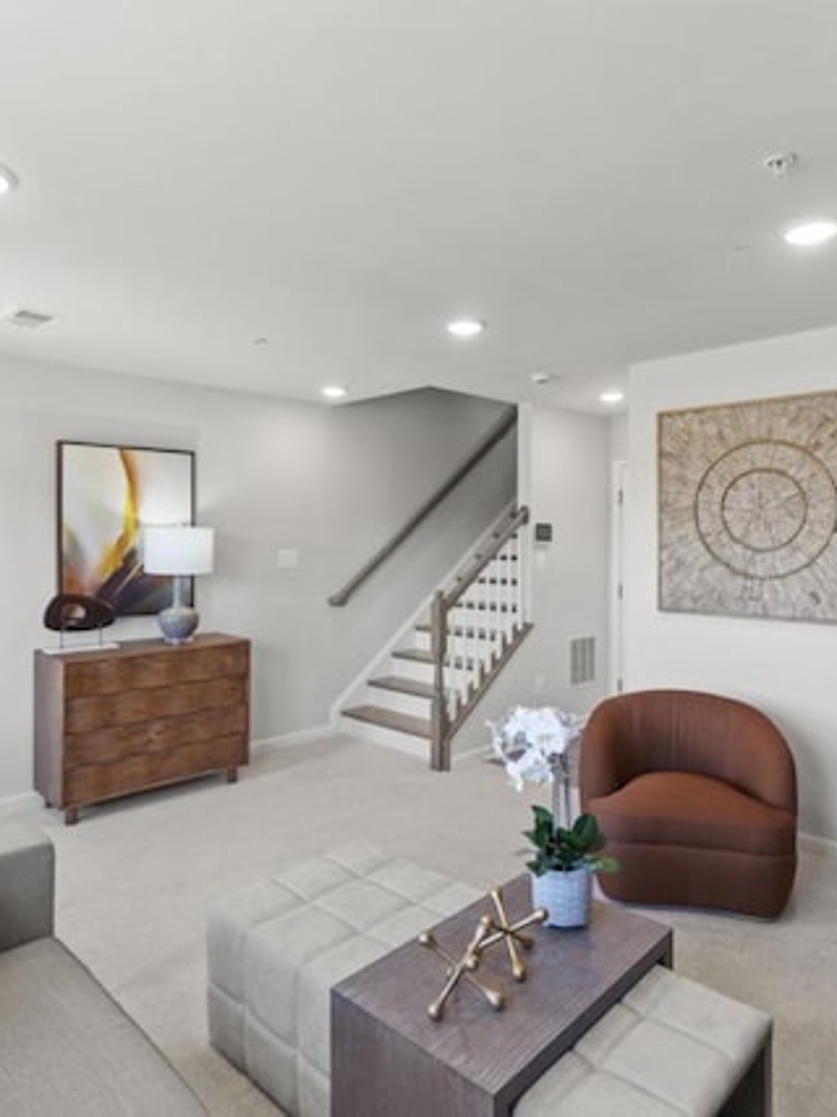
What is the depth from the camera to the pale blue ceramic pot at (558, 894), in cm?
173.6
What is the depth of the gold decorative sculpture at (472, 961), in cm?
161.5
